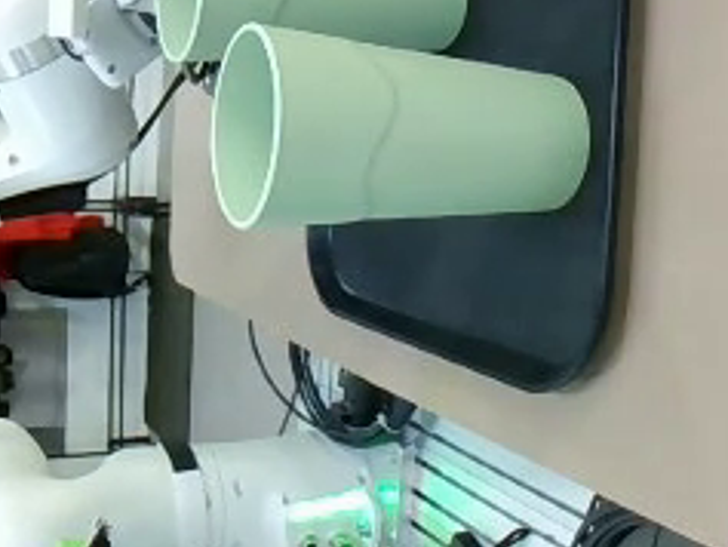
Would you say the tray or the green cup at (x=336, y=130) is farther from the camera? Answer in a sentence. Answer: The tray is further away.
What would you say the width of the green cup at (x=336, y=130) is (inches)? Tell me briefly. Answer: 2.8 in, roughly.
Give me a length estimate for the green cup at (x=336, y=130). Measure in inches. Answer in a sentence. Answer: That's around 6.8 in.
